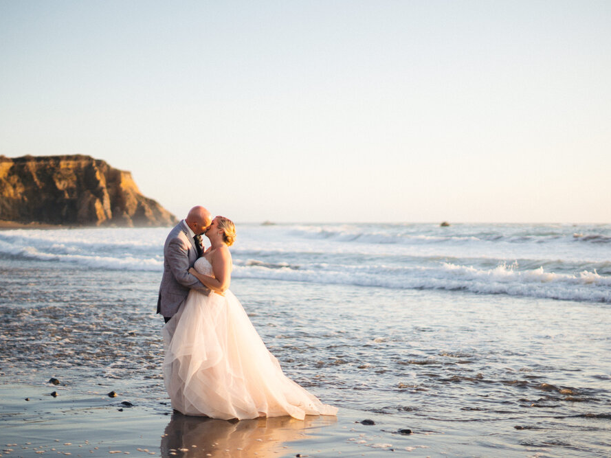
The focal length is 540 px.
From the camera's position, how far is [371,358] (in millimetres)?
7235

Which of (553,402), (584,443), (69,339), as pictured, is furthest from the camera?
(69,339)

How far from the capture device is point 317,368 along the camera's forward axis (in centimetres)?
675

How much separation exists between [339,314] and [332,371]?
14.2ft

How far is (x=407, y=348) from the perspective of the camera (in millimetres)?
7823

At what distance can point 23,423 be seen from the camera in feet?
14.6

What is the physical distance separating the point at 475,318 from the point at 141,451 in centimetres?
788

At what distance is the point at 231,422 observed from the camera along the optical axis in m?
4.76

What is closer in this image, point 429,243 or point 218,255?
point 218,255

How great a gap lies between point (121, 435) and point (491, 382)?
4.03m

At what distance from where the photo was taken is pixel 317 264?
2143 centimetres

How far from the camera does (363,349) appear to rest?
25.5 ft

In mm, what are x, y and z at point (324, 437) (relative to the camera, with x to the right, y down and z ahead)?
(157, 1704, 4384)

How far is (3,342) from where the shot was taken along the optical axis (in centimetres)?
772

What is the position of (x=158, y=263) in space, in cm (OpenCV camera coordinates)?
(-612, 143, 2222)

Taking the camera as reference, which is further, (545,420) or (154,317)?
(154,317)

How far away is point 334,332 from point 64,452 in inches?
219

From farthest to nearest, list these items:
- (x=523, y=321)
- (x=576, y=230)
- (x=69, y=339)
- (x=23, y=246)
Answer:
(x=576, y=230) → (x=23, y=246) → (x=523, y=321) → (x=69, y=339)

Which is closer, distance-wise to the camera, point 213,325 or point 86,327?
point 213,325

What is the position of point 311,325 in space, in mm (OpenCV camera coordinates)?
(110, 1732, 9642)

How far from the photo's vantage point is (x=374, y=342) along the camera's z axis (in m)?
8.24

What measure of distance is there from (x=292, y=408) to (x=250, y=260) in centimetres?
1847

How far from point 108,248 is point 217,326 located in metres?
27.5
